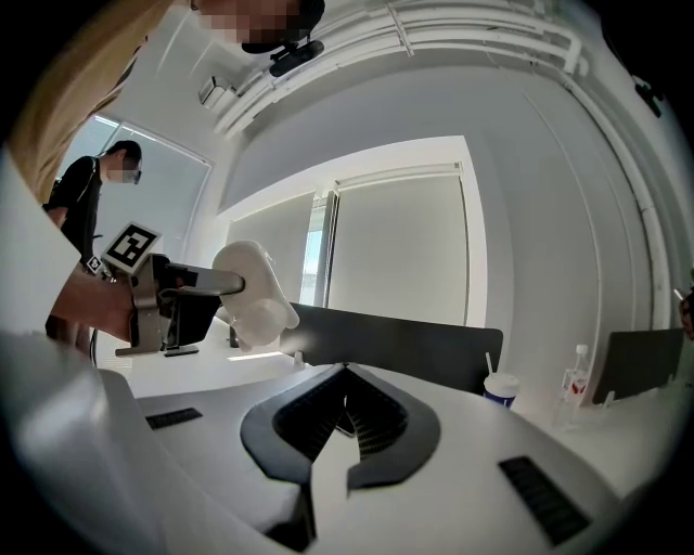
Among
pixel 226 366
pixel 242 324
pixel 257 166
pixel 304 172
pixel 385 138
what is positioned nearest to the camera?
pixel 242 324

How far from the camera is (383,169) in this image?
2.645 ft

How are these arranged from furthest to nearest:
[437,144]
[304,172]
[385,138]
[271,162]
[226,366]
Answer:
1. [271,162]
2. [304,172]
3. [385,138]
4. [437,144]
5. [226,366]

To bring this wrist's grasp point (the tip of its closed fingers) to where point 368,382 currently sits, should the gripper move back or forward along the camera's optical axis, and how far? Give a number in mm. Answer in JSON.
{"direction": "back", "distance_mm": 22}

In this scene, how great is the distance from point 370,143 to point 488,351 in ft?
3.23

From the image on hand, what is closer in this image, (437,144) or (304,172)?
(437,144)

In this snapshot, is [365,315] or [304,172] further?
[304,172]

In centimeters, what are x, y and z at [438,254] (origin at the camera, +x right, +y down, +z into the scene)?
(42.0, -12.0, 67.9)

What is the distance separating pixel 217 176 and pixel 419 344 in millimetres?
2370

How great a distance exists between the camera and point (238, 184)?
1363mm

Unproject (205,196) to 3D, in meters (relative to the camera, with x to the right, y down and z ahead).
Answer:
(-1.511, -0.906, 1.327)

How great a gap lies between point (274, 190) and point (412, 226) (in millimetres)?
977

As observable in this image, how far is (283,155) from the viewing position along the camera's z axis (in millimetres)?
1036

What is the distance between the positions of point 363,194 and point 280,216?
64.5 centimetres

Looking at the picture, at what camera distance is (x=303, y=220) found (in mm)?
1013

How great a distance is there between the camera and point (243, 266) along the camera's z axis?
0.684ft

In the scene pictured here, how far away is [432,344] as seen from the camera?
1.348 ft

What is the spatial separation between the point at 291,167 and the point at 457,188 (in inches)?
39.18

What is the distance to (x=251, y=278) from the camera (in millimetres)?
209

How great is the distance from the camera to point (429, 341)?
0.41m

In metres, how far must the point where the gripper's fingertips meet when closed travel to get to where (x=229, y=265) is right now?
0.20

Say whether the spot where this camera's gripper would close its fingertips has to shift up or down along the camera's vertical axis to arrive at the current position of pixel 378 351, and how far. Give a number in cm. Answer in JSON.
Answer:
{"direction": "down", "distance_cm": 16.8}

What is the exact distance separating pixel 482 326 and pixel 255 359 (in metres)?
0.85

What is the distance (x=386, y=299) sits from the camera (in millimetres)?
768

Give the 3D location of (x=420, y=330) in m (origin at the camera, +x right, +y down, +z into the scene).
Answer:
(0.212, 0.141, 0.433)

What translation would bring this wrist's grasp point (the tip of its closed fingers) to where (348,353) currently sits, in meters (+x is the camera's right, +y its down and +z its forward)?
(0.017, 0.196, 0.422)

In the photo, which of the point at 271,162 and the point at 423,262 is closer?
the point at 423,262
